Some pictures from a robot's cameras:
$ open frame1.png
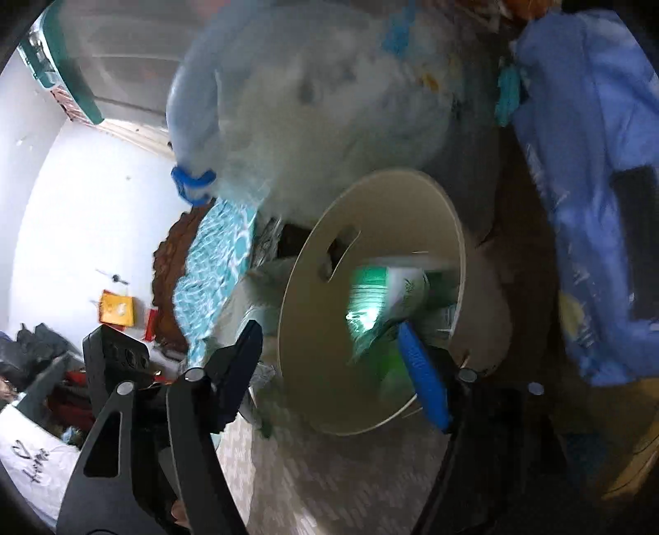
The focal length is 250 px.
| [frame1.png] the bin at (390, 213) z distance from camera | 230 millimeters |
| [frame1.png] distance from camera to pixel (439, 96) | 226 millimeters |
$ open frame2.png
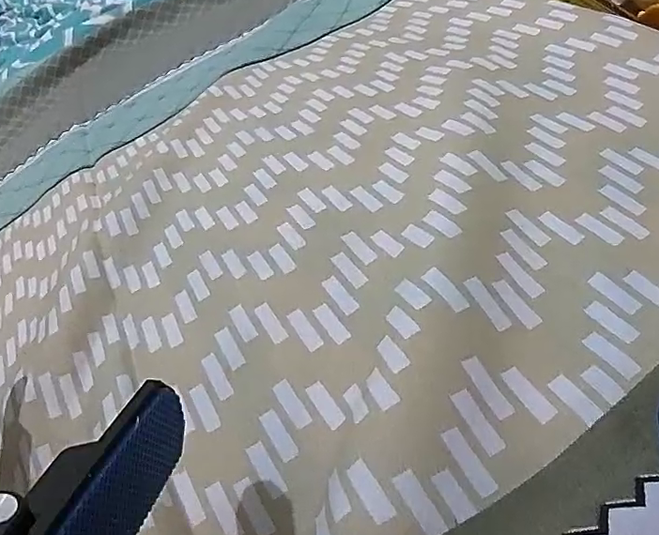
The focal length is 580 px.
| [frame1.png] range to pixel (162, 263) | 2061 millimeters |
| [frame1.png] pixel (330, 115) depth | 172 millimeters |
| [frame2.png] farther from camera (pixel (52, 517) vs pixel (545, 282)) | Pixel (545, 282) |
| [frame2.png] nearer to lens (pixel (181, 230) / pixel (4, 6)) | Pixel (181, 230) |
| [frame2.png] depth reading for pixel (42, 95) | 483 millimeters |
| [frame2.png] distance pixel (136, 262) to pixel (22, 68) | 506 millimeters |
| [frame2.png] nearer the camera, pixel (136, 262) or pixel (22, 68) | Pixel (136, 262) |
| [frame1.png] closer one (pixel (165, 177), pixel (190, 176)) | Pixel (190, 176) |
